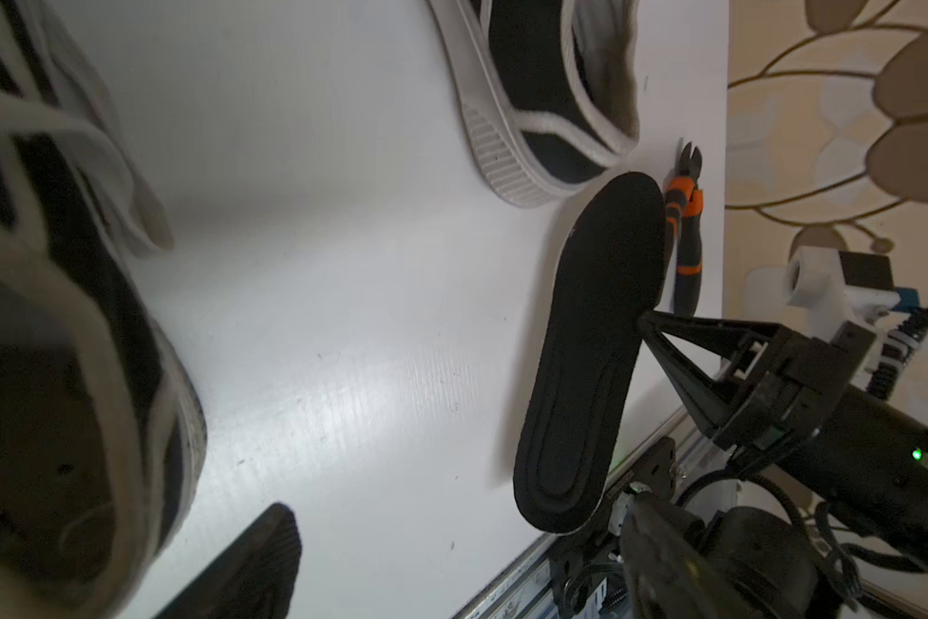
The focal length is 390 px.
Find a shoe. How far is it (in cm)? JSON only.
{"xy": [52, 430], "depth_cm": 12.3}
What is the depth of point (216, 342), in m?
0.161
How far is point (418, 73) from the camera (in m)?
0.201
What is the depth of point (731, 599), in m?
0.065
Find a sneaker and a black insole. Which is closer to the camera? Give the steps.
Sneaker: at (534, 11), depth ≈ 16.0 cm
Black insole: at (612, 266), depth ≈ 28.4 cm
Comparison: 16.0 < 28.4
Closer to the camera: sneaker
